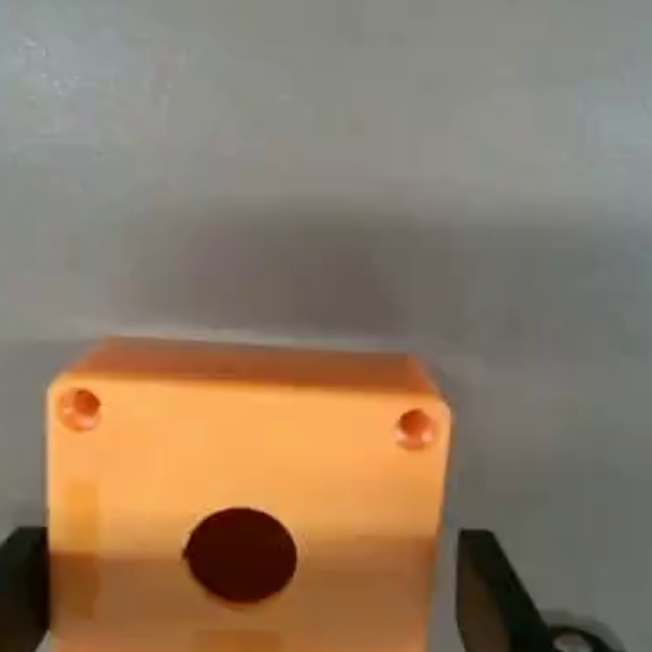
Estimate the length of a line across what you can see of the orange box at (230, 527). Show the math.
True size ≈ 7.7 cm
Edge pixels: (46, 518), (441, 538)
Size in pixels = √((441 - 46)² + (538 - 518)²) = 396 px
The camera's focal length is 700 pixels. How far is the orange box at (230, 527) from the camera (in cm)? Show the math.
Distance = focal length × true size / size in pixels = 700 × 7.7 / 396 = 13.6 cm
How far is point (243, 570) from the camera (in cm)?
14.2
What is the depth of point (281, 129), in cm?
15.2
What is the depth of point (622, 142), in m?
0.155
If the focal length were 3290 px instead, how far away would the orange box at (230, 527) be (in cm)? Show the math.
Distance = focal length × true size / size in pixels = 3290 × 7.7 / 396 = 64.0 cm
